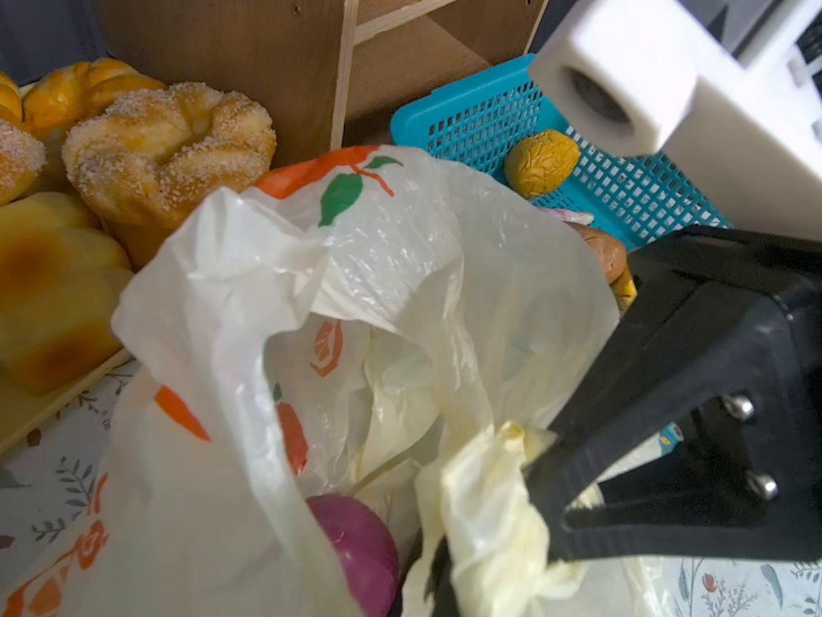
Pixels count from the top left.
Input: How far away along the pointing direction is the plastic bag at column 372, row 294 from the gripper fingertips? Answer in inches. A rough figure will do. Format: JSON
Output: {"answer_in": 3}
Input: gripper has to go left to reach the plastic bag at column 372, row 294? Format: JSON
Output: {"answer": true}
